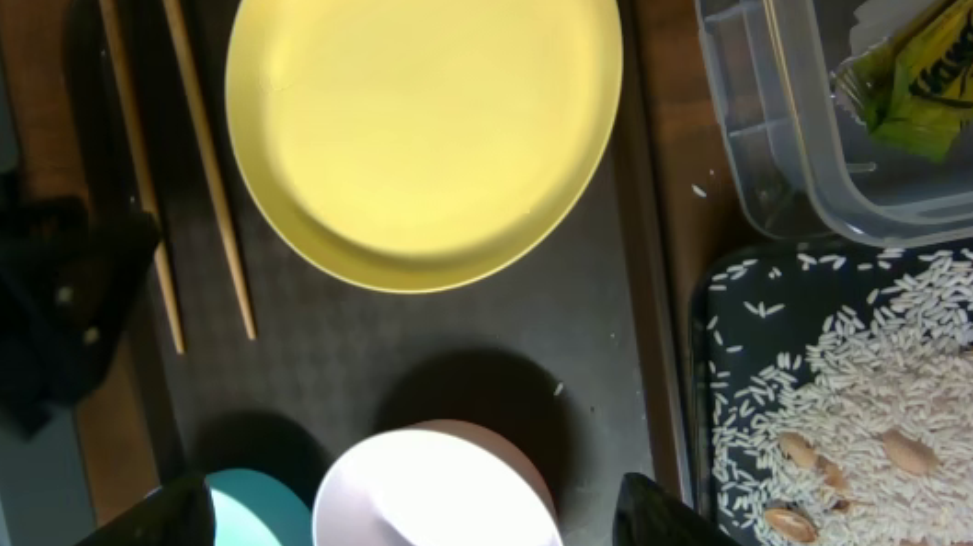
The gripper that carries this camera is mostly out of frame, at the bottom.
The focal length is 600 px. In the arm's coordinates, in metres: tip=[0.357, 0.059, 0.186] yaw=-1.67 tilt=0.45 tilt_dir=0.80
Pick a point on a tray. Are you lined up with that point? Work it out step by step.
Tray: pixel (813, 291)
Where the gripper would land: (559, 323)
Offset right in the picture ≈ 0.099 m
Offset up in the picture ≈ 0.020 m
Picture right, in the arm's axes = (cos(yaw), sin(yaw)) = (cos(-1.67), sin(-1.67)) = (-0.099, -0.995)
Picture up, in the arm's axes = (-sin(yaw), cos(yaw)) = (0.995, -0.099)
Move = offset right * picture right + offset up * picture up = 0.099 * (-0.099, -0.995) + 0.020 * (0.995, -0.099) = (0.010, -0.100) m
Goal = tip + move = (0.357, 0.059) + (0.010, -0.100) = (0.367, -0.041) m
Length of the move = sqrt(0.010^2 + (-0.100)^2) = 0.100 m
Lined up (within 0.02 m)? 0.100 >= 0.02, so no
